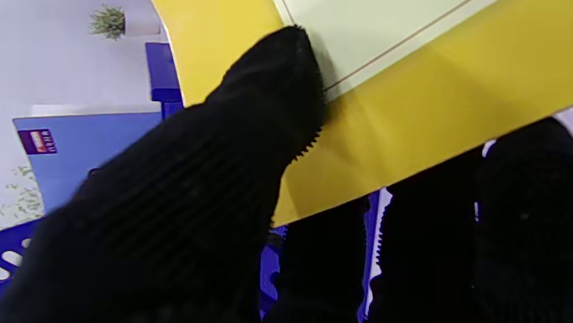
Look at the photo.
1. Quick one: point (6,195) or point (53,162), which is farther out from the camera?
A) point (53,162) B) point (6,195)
B)
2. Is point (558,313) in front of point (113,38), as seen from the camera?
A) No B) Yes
B)
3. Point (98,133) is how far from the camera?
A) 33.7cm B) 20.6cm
A)
